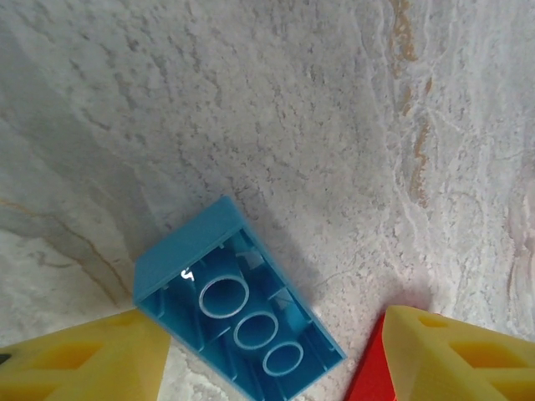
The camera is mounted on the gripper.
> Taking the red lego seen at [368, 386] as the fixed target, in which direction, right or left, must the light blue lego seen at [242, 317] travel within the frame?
right
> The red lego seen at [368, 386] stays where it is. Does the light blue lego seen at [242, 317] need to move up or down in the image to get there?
down
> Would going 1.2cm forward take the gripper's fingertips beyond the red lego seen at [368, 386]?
no
